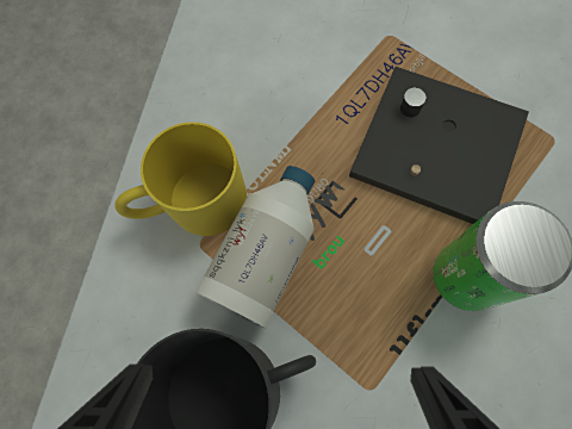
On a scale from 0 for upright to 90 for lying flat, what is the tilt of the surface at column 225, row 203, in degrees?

0 degrees

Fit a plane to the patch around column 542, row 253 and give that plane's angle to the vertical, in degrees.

90 degrees

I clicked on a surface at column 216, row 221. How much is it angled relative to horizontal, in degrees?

89 degrees

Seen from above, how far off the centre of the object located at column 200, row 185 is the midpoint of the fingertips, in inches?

7.2 inches

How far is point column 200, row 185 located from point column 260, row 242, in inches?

4.8 inches

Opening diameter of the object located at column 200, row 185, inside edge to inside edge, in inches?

3.0 inches

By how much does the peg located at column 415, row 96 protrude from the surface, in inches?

0.8 inches

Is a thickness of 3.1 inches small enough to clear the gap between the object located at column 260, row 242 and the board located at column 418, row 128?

no

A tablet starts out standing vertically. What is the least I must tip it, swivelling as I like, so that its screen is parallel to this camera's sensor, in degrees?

72 degrees

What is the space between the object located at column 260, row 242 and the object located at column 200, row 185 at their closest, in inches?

0.2 inches

